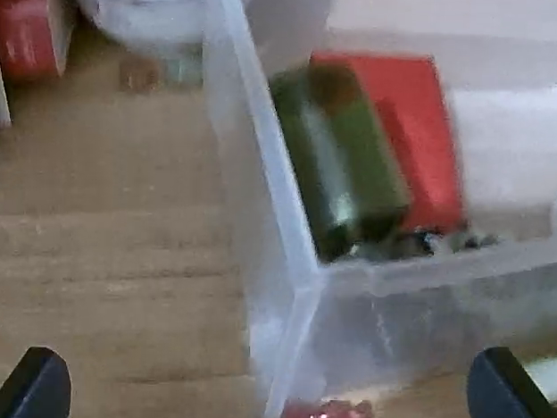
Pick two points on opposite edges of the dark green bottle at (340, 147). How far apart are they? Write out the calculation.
Physical span ≈ 6.0 cm
Opposite edges: (315, 61), (370, 247)
Apparent span = √((370 − 315)² + (247 − 61)²) = 194 px
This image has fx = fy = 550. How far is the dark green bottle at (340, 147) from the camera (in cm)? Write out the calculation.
Distance from the camera = focal length × physical span ÷ apparent span = 550 × 6.0 ÷ 194 = 17.0 cm
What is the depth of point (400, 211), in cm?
16.3
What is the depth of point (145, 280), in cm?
18.5
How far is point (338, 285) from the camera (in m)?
0.10
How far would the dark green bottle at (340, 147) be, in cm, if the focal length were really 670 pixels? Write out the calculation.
Distance from the camera = focal length × physical span ÷ apparent span = 670 × 6.0 ÷ 194 = 20.7 cm
